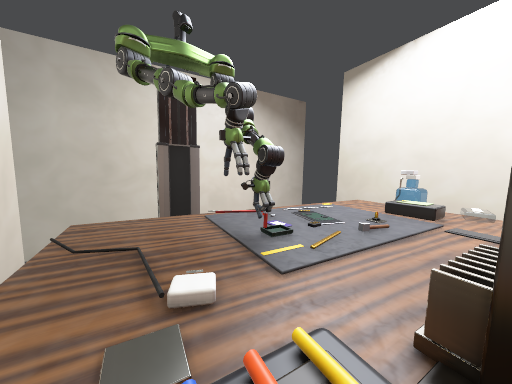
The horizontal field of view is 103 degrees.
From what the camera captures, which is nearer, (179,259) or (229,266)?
(229,266)

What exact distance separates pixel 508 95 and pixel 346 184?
149.1cm

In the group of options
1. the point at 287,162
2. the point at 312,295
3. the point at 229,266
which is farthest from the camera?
the point at 287,162

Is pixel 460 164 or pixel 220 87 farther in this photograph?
pixel 460 164

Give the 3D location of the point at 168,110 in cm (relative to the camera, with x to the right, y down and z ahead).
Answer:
(-51.5, -47.9, 119.4)

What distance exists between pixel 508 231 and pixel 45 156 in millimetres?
3177

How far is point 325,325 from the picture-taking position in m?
0.348

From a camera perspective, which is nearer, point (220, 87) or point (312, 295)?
point (312, 295)

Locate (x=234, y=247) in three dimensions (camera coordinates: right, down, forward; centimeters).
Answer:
(-7.3, 18.9, 69.0)

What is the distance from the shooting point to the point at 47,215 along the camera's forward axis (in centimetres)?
220.1

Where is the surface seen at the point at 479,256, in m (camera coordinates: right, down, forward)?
(0.364, 0.105, 0.330)

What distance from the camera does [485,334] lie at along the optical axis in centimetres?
24.1

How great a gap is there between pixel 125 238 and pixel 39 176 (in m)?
2.290

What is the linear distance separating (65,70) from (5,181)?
65.31 inches

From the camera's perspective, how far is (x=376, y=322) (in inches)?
14.08

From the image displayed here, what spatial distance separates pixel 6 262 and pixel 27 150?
5.009 feet

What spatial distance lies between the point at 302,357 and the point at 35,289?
0.567 metres

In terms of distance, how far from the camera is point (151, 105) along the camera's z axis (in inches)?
101.46

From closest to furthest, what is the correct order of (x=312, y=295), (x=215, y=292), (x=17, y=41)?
(x=215, y=292) → (x=312, y=295) → (x=17, y=41)

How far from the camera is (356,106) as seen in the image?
2.518 m

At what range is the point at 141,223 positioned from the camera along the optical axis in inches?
38.00

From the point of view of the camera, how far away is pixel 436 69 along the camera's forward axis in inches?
72.31

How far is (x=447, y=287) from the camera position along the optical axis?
270 mm
